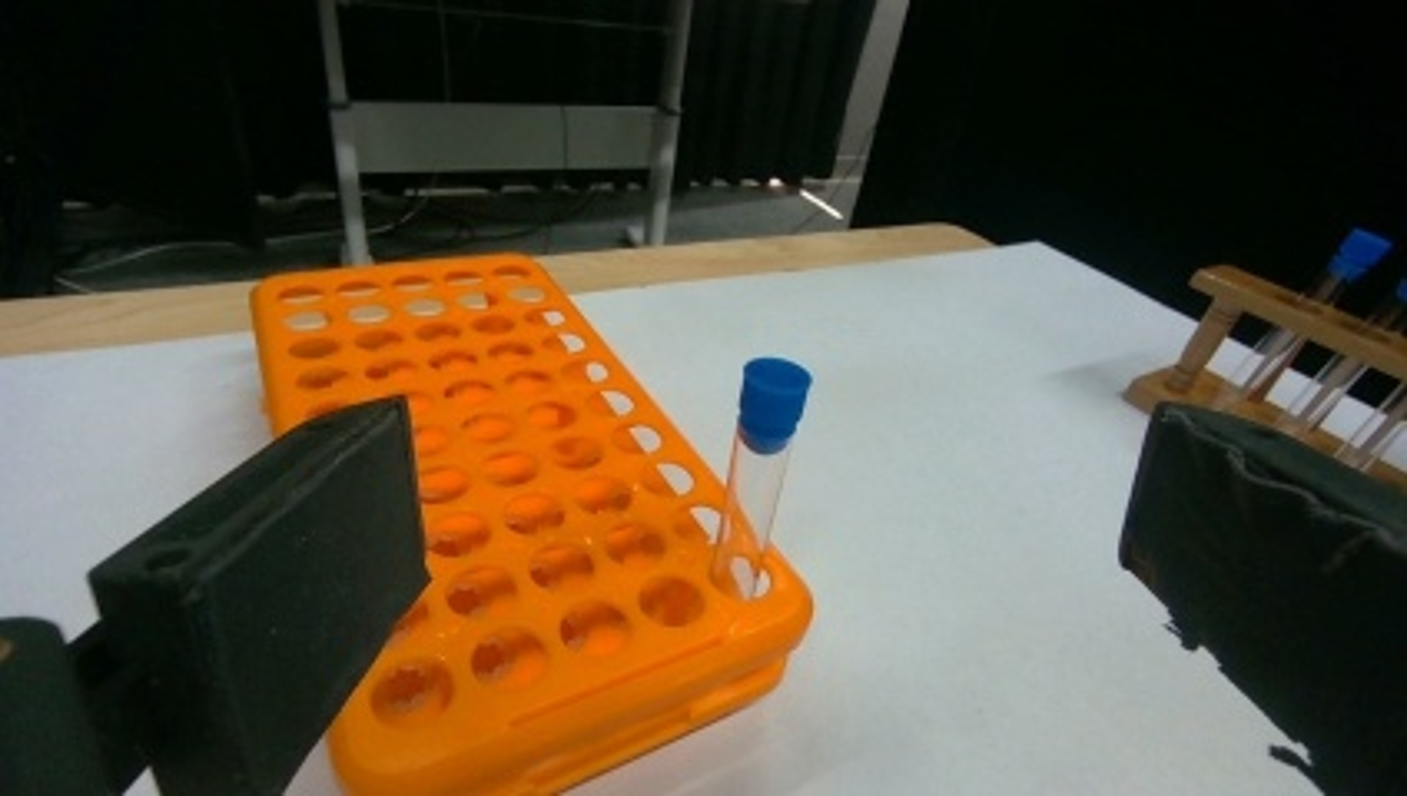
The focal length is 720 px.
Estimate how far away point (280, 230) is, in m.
1.800
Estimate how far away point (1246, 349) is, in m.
0.518
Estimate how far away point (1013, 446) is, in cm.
37.2
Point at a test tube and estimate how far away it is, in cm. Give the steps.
Pixel: (774, 376)
Edges: (728, 470), (780, 483)
Apparent span = √((780 − 728)² + (483 − 470)²) = 54 px
Real span ≈ 1.4 cm
Distance from the camera = focal length × real span ÷ apparent span = 720 × 1.4 ÷ 54 = 18.7 cm
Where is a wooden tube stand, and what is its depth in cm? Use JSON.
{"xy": [1242, 293], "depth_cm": 36.5}
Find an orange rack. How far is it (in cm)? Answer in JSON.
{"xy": [572, 648], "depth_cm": 19.0}
